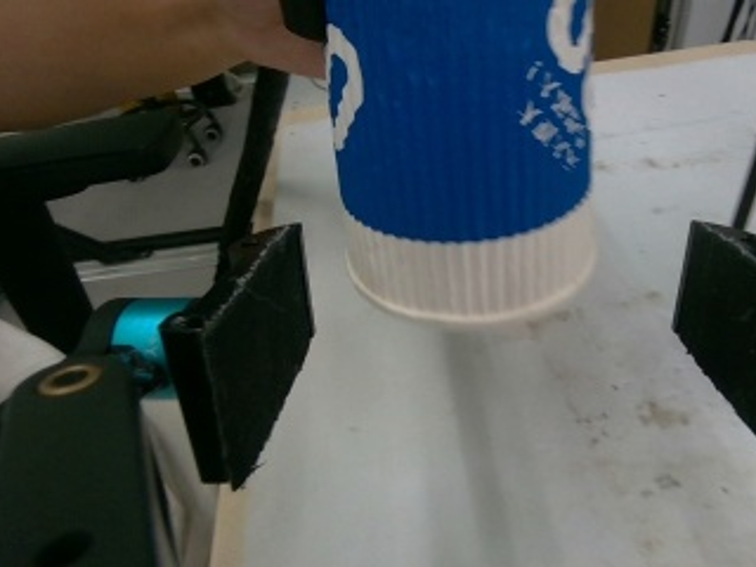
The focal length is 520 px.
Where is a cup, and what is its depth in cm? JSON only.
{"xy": [461, 135], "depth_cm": 10.3}
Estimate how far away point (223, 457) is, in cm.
7.5
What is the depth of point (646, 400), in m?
0.23
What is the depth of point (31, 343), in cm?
29.9
